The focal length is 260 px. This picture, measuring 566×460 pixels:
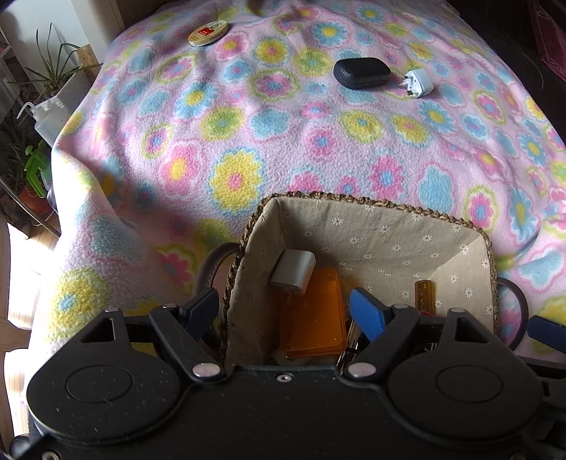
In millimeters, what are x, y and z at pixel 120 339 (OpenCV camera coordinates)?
(-54, 36, 69)

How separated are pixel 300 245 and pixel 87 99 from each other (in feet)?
1.433

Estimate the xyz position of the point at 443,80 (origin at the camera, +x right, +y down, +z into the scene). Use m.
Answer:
(0.264, -0.249, 0.326)

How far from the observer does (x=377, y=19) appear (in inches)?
14.85

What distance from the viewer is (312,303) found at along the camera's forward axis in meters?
0.238

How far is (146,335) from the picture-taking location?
87 mm

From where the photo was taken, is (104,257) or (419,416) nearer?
(419,416)

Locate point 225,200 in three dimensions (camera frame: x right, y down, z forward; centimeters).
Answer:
(-5.8, -2.9, 25.3)

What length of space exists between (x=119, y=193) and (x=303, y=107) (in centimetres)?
24.2

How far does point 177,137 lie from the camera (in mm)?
264

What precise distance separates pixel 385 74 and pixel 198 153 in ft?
0.881

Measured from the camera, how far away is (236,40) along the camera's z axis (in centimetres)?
33.3

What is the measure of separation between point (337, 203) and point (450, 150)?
167 mm

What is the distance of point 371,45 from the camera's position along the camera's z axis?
334 mm

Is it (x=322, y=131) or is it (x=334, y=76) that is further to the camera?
(x=334, y=76)

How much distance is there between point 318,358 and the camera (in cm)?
22.8

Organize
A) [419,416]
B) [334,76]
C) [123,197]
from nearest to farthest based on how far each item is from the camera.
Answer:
[419,416], [123,197], [334,76]

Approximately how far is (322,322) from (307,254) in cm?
6.5

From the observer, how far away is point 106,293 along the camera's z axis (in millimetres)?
130

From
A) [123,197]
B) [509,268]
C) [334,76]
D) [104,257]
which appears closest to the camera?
[104,257]

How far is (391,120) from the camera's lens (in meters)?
0.270

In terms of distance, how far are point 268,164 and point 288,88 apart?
139 mm

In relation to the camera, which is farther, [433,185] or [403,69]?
[403,69]
